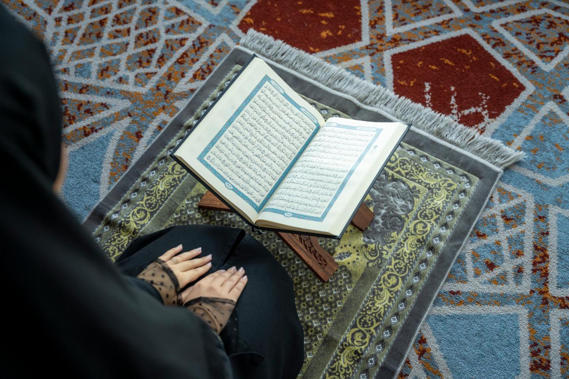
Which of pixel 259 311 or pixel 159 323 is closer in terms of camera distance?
pixel 159 323

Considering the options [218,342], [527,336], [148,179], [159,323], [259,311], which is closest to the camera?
[159,323]

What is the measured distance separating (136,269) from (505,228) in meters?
1.09

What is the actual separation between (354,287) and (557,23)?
4.04 feet

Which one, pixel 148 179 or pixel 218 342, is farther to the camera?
pixel 148 179

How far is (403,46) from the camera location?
1.66 m

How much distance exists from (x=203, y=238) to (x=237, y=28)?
3.27 feet

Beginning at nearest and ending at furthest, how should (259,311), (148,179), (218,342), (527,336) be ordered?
(218,342) → (259,311) → (527,336) → (148,179)

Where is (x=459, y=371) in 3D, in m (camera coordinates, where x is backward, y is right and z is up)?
(-1.25, 0.49, -0.51)

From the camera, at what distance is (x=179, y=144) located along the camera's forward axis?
102 cm

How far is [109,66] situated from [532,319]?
5.55 feet

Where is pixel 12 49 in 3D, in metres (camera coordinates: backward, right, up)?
(-0.50, -0.31, 0.16)

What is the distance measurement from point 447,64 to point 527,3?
1.38 ft

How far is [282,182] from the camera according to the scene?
43.1 inches

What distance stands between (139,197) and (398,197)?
0.86 metres

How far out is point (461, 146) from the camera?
1483 mm

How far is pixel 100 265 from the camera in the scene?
1.71 ft

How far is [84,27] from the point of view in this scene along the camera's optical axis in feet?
5.94

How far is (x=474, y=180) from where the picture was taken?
1.44 meters

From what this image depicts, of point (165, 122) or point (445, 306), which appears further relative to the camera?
point (165, 122)

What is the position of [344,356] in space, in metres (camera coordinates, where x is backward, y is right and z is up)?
(-1.28, 0.17, -0.48)

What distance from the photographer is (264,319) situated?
94 centimetres

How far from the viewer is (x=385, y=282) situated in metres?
1.35
